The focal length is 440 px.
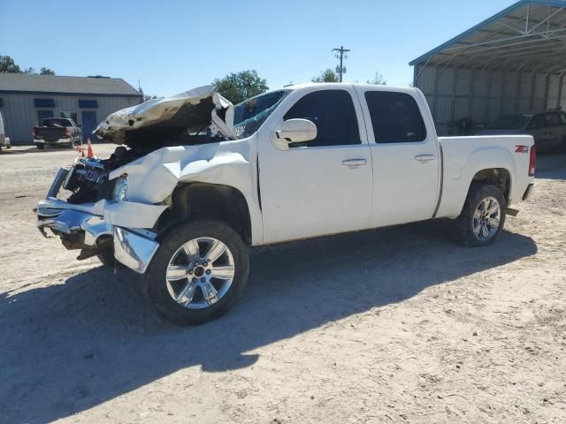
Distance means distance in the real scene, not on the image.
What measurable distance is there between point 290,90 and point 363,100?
837mm

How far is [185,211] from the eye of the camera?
3.81 meters

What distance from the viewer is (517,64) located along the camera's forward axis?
25.5 metres

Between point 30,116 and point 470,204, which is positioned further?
point 30,116

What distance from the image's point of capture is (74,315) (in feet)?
13.1

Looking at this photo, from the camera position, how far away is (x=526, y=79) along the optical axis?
27.4 meters

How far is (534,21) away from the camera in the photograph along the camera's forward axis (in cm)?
1830

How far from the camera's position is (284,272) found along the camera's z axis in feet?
16.5

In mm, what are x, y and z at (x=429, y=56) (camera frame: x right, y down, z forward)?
(7056, -7482, 21031)

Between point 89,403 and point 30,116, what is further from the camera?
point 30,116

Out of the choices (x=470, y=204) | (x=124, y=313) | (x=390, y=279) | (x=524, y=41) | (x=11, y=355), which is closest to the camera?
(x=11, y=355)

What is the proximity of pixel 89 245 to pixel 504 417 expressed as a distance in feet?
11.0

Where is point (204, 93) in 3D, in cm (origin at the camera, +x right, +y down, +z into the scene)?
(-70, -106, 389)

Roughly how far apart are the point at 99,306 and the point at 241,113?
2.58m

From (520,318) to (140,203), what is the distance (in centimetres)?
339

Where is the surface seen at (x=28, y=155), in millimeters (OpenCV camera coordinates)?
(-12257, -2707, 21031)

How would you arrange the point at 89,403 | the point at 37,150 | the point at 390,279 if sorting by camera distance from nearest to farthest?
the point at 89,403 < the point at 390,279 < the point at 37,150

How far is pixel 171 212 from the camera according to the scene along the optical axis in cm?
386

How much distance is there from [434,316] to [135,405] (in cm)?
255

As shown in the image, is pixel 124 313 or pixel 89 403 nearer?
pixel 89 403

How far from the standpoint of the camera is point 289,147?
4.12 metres

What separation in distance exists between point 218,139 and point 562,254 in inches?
180

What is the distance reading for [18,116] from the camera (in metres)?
33.1
